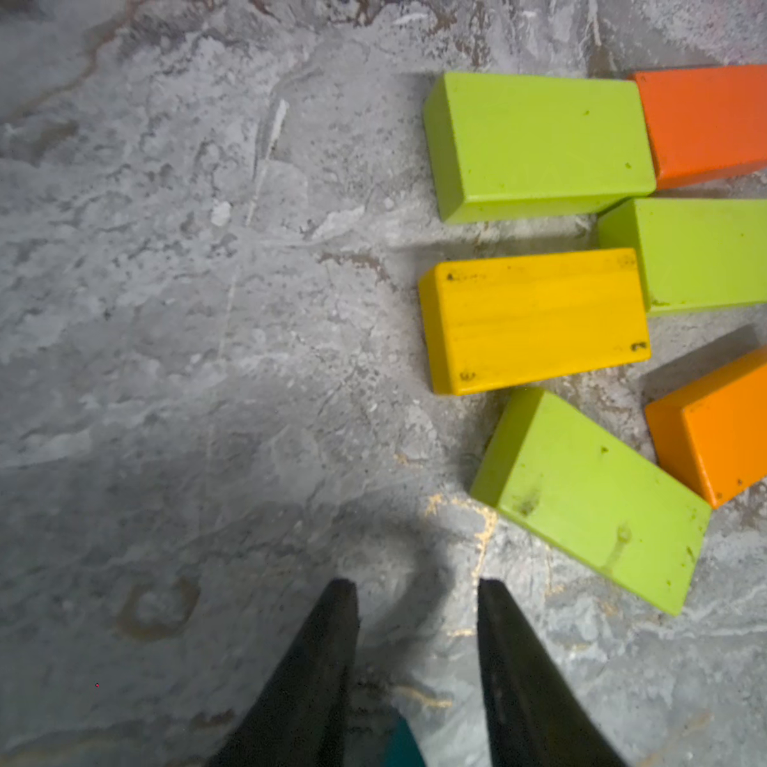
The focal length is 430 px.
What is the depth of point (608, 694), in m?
0.12
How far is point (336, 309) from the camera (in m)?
0.10
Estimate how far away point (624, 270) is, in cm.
11.0
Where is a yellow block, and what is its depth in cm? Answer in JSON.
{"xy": [530, 317], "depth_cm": 10.0}
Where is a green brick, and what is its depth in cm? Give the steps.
Position in the image: (714, 246)
Edges: (688, 198), (701, 310)
Apparent span = √((701 - 688)² + (310 - 198)²) = 113 px
Real span ≈ 2.9 cm
Distance from the camera = focal length · real span / apparent span = 430 · 2.9 / 113 = 11.0 cm
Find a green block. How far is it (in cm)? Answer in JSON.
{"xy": [564, 480], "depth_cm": 9.9}
